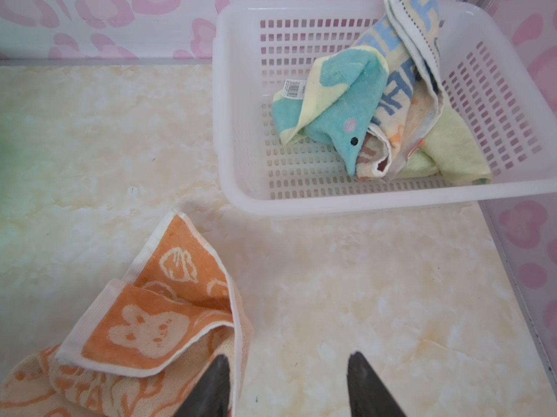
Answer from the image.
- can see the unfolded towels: YES
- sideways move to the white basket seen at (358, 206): Right 63 mm
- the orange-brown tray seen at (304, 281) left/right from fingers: Not in frame
